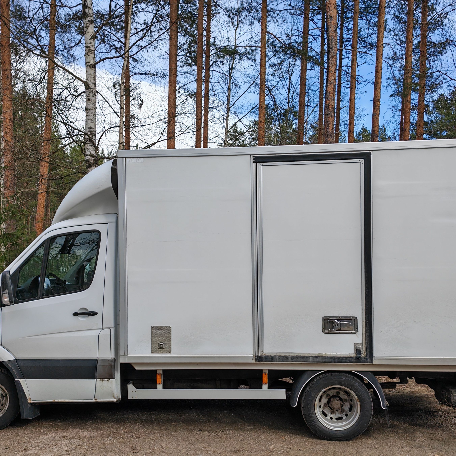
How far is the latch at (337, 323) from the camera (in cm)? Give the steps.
Edges: (322, 325), (357, 325)
Actual size ≈ 33.4 cm
Size in pixels = 357 − 322 = 35 px
Focal length ≈ 520 px
Distance from the camera = focal length × actual size / size in pixels = 520 × 33.4 / 35 = 496.2 cm
